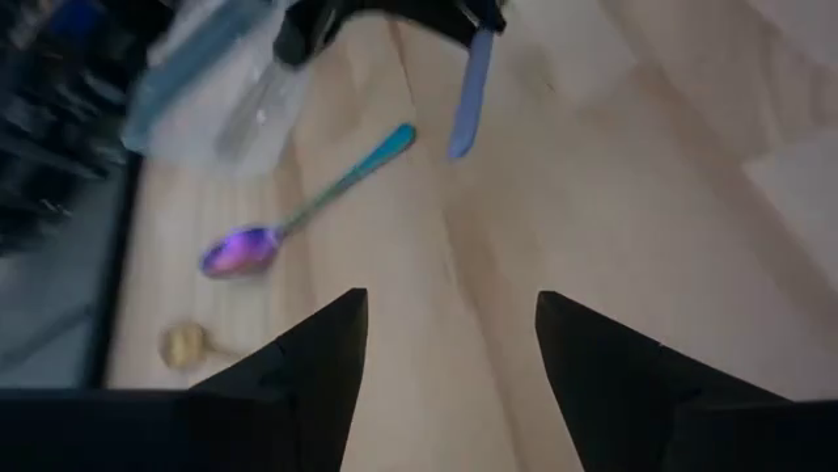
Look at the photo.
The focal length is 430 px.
Q: To get the iridescent spoon at <240, 256> closer to the gripper, should someone slide it left or right in the camera image?
A: Right.
Q: Plotting raw top-origin pixel (x, y) centers on a standard y-up chart, which point sits nearer the chart's top, the iridescent spoon at <240, 256> or the gold spoon at <187, 346>?
A: The gold spoon.
Q: If the centre marker had to be moved to sit on the gold spoon at <187, 346>, should the marker go right or left?
A: Left.
Q: Which of the gold spoon at <187, 346> or the iridescent spoon at <240, 256> survives longer if the picture is cropped upward from its bottom?
A: The iridescent spoon.
